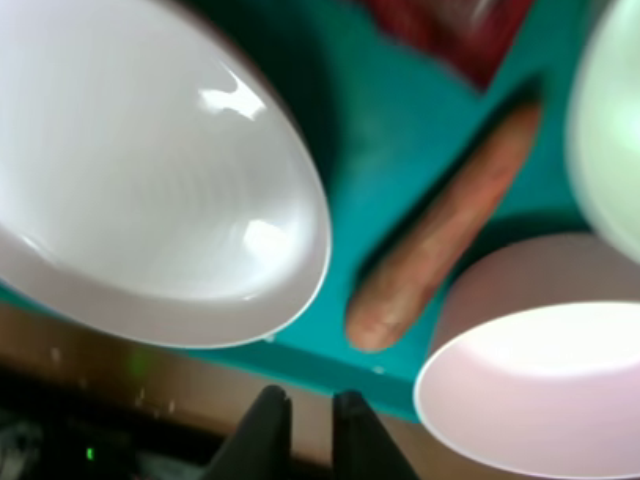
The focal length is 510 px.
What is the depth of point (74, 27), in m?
0.172
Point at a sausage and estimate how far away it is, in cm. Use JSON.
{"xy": [393, 296], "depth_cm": 20.1}
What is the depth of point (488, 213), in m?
0.177
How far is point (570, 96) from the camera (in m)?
0.161
